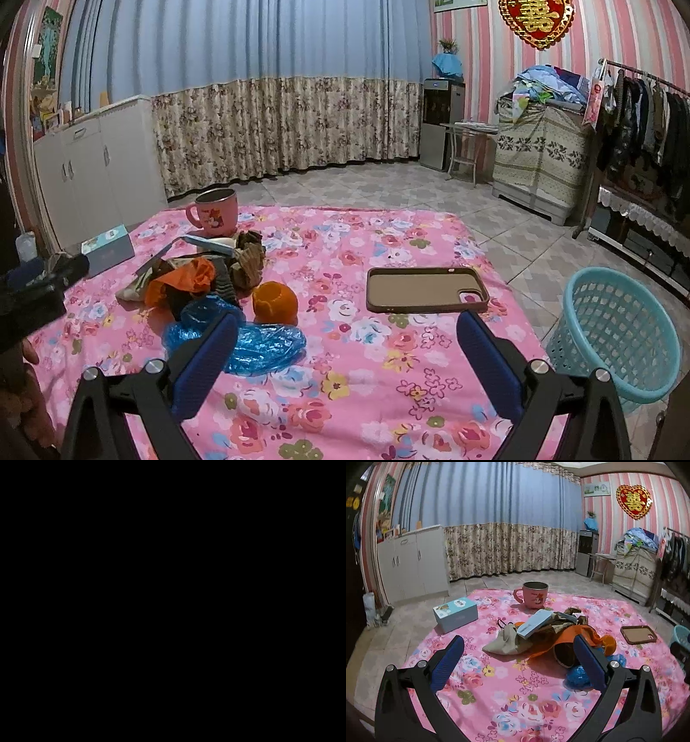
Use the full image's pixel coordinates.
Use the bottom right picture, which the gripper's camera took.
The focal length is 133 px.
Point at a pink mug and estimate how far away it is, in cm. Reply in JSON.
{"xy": [535, 595], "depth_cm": 38.1}
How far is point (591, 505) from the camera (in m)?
2.164
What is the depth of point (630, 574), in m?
1.514
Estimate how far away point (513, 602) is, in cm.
45.2
